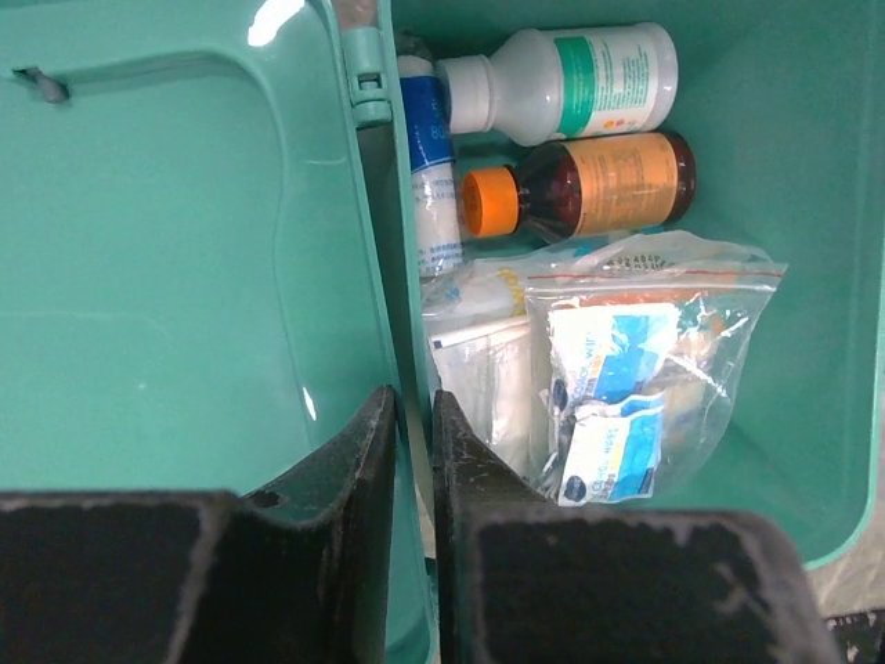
Operator: Standing equally far from each, which of the white bottle seen at column 591, row 82 or the lid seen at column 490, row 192 would call for the shorter focal length to fill the shot?
Robot: the white bottle
Operator: Reading the photo as a north-up map, which of the brown bottle seen at column 613, row 183 or the white bottle seen at column 591, row 82 would you reach first when walking in from its southern edge?
Robot: the brown bottle
Operator: When grasped by the same hand, would the white bottle seen at column 591, row 82 stick out further from the fingers than the lid?
Robot: yes
Operator: Which of the lid or the white bottle seen at column 591, row 82 has the larger y coordinate if y increases downward in the image?
Robot: the lid
Operator: Pushing it away from the image centre, which direction does the white bottle seen at column 591, row 82 go: right or left?
Robot: right
